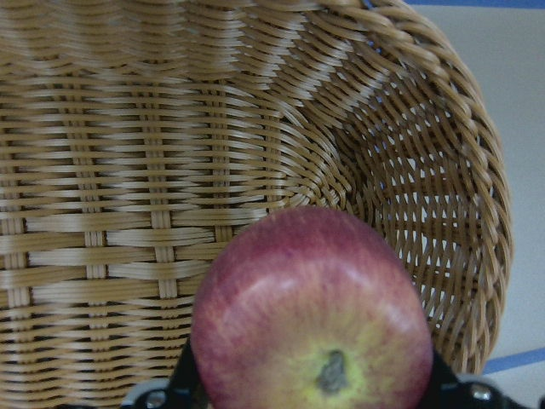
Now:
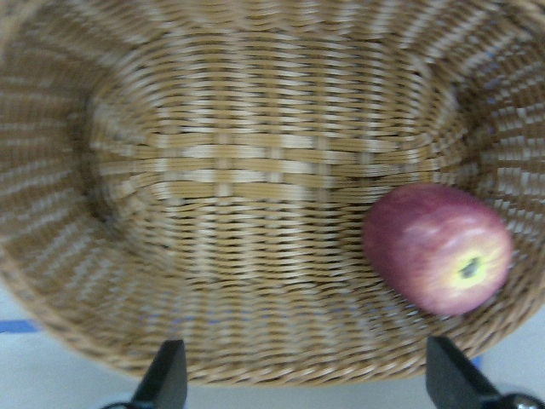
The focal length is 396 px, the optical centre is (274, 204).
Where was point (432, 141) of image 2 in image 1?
[310, 204]
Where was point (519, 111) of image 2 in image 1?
[409, 162]
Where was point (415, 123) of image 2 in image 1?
[287, 184]
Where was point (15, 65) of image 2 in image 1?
out of view
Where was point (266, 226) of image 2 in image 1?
[91, 338]
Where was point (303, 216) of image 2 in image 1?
[145, 318]
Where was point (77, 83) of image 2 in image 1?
out of view
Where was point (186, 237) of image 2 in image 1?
out of view
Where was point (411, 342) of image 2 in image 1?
out of view
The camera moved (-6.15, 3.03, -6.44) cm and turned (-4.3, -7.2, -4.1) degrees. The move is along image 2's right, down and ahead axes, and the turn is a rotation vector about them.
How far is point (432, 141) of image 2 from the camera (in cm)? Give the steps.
Match in image 1: (310, 204)
Lens distortion: small
With the camera's turn undone = (310, 204) rotated by (4.3, 7.2, 4.1) degrees = (362, 178)
Parallax in x = 362 - 432 = -70 px
Pixels from centre = 362 - 274 = 88 px
Depth = (focal length × move right - pixels from centre × move ahead) / parallax = (396 × (-6.15) - 88 × (-6.44)) / (-70) = (-2435.4 - (-566.72)) / (-70) = -1868.68 / (-70) = 26.7 cm
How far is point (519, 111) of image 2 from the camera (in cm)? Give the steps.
Match in image 1: (409, 162)
Lens distortion: small
With the camera's turn undone = (409, 162) rotated by (4.3, 7.2, 4.1) degrees = (473, 141)
Parallax in x = 473 - 519 = -46 px
Pixels from centre = 473 - 274 = 199 px
Depth = (focal length × move right - pixels from centre × move ahead) / parallax = (396 × (-6.15) - 199 × (-6.44)) / (-46) = (-2435.4 - (-1281.56)) / (-46) = -1153.84 / (-46) = 25.1 cm
